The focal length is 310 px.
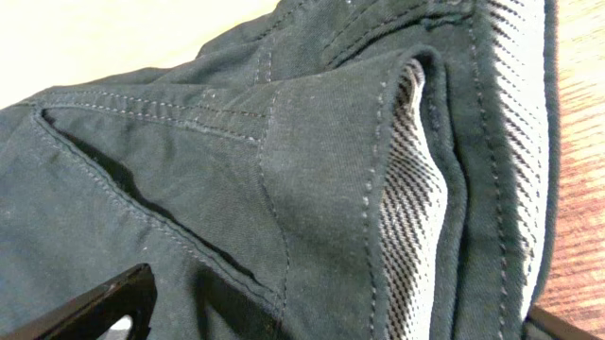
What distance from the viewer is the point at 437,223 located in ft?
0.24

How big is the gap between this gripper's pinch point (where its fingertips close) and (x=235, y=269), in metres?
0.03

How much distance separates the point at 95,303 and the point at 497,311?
0.09m

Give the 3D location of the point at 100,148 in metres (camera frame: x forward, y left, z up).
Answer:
(0.156, 0.104, 0.011)

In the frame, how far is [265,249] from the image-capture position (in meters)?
0.11

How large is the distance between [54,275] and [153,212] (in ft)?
0.26

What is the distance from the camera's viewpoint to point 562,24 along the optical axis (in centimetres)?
12.3

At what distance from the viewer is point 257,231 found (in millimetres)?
112

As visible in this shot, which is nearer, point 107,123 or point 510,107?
point 510,107

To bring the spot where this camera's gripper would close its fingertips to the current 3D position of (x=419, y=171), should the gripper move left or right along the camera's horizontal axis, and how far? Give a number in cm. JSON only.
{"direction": "right", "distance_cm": 2.8}

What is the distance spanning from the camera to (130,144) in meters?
0.15

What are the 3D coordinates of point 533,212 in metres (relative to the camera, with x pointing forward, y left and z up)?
(0.067, -0.051, -0.009)

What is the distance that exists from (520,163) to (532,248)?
1.9 cm

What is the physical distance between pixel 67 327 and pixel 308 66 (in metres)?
0.11

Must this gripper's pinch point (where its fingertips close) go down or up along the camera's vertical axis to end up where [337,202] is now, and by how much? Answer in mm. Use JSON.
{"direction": "up", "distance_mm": 26}

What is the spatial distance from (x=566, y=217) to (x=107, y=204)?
189 millimetres

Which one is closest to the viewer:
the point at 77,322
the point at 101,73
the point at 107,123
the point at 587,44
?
the point at 77,322

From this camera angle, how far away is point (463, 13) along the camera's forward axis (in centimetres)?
7.1

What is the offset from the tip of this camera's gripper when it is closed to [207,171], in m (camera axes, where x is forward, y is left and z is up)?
(0.031, 0.039, 0.033)

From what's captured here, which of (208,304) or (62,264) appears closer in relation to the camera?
(208,304)

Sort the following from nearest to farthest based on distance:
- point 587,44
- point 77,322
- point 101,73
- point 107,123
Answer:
1. point 77,322
2. point 587,44
3. point 107,123
4. point 101,73

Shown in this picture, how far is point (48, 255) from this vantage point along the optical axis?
0.16m

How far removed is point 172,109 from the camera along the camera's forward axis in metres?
0.14

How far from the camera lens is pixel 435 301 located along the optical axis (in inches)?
2.97

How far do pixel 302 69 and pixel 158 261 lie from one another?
0.10 meters

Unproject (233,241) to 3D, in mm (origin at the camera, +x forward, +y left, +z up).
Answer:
(119, 27, -27)

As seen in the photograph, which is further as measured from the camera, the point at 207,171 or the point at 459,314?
the point at 207,171
